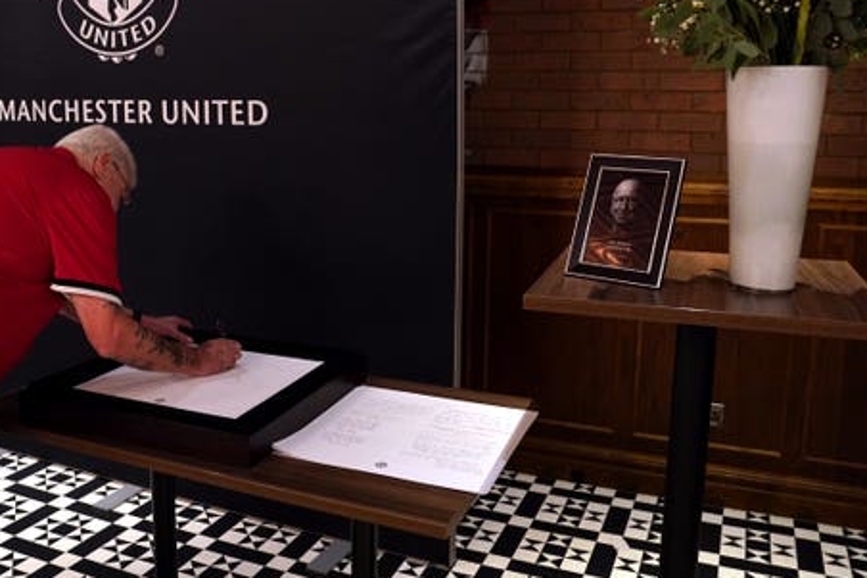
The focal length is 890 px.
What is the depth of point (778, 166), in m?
1.522
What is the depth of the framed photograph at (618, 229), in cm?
163.8
